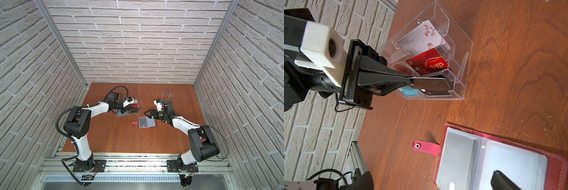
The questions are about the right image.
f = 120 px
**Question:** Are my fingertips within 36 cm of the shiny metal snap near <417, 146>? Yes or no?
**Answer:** yes

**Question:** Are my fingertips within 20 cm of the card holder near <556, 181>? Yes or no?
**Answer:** yes

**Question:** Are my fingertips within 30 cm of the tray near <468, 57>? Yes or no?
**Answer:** yes

